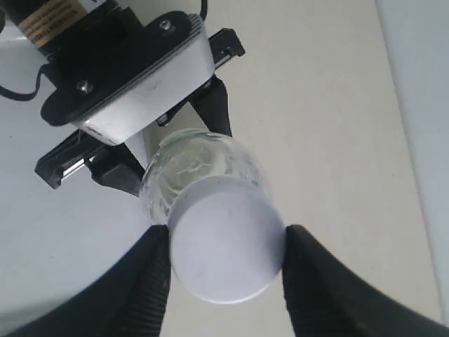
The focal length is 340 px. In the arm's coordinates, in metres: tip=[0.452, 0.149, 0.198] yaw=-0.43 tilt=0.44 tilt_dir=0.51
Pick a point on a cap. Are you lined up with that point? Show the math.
Cap: pixel (224, 239)
Where the gripper would land: (158, 189)
Gap right in the image ≈ -0.005 m, ignoring height (the point only appears right of the landing spot because of the viewpoint)
Gap up in the image ≈ 0.009 m, ignoring height (the point only appears below the landing spot because of the viewpoint)
Image right, in the arm's axes = (cos(yaw), sin(yaw)) = (cos(-0.43), sin(-0.43)) = (0.909, -0.417)
Image up, in the arm's axes = (-sin(yaw), cos(yaw)) = (0.417, 0.909)
Move = gap right × image right + gap up × image up = -0.005 × (0.909, -0.417) + 0.009 × (0.417, 0.909) = (-0.001, 0.010) m
New position = tip + move = (0.452, 0.149) + (-0.001, 0.010) = (0.451, 0.159) m
Length of the move = √((-0.001)² + 0.010²) = 0.010 m
Lined up (within 0.02 m)? 0.010 < 0.02, so yes
